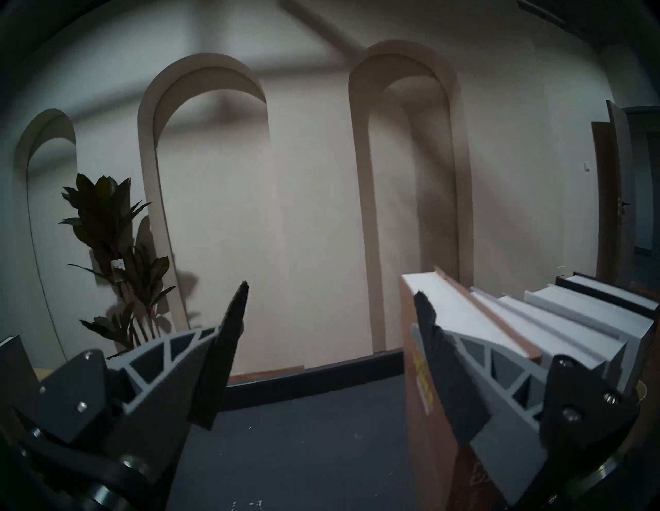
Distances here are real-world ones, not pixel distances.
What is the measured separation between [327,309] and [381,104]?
1444 millimetres

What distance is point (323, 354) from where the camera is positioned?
1691 millimetres

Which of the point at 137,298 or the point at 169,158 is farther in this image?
the point at 169,158

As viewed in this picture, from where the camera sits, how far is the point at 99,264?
1.205 metres

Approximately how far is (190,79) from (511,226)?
2444 millimetres

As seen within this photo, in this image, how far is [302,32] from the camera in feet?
4.332

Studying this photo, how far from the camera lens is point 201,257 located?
167.8 cm

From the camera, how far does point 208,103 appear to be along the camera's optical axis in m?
1.505

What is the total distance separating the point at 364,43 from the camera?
1371 mm

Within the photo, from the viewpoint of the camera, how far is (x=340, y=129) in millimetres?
1450

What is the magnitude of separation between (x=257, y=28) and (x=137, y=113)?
0.888 metres

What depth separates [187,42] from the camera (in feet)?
4.096

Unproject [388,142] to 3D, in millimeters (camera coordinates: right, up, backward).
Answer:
(426, 791, -1685)

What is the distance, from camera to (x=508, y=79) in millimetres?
1500

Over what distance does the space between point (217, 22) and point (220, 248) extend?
4.753ft

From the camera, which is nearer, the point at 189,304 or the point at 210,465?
the point at 210,465

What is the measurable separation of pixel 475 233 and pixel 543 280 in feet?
2.708

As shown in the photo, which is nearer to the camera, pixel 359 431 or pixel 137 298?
pixel 359 431

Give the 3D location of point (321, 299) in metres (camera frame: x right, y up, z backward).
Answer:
(-0.035, -0.276, -1.620)

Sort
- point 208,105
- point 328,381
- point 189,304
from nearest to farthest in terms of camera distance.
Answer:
point 328,381, point 208,105, point 189,304

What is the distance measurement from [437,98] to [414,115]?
9.13 inches

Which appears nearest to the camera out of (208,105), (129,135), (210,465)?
(210,465)

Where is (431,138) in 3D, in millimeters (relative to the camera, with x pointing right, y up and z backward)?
(751, 847, -1708)
